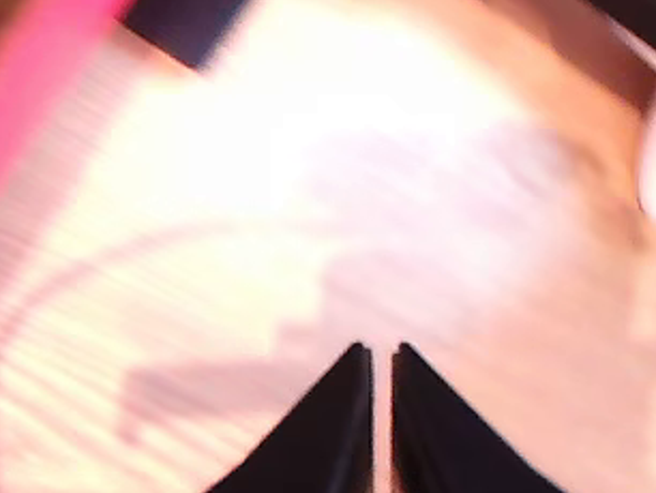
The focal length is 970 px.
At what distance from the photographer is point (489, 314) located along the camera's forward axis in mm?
330

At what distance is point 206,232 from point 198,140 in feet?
0.098

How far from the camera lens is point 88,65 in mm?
304

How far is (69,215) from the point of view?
11.70 inches

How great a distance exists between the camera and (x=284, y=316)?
0.311 metres

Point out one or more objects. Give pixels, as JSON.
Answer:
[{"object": "shoebox wall", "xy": [73, 56]}]

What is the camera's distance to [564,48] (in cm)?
35.5

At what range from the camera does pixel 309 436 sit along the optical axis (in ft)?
0.339

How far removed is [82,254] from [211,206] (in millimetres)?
41

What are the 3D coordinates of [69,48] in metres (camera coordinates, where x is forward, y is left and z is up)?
(0.254, 0.067, 0.052)

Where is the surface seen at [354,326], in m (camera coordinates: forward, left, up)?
(0.317, -0.009, -0.026)

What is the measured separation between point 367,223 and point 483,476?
0.757 feet

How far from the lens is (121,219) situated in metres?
0.301

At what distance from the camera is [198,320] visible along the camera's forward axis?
0.303 meters

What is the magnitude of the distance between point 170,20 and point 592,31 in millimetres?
159
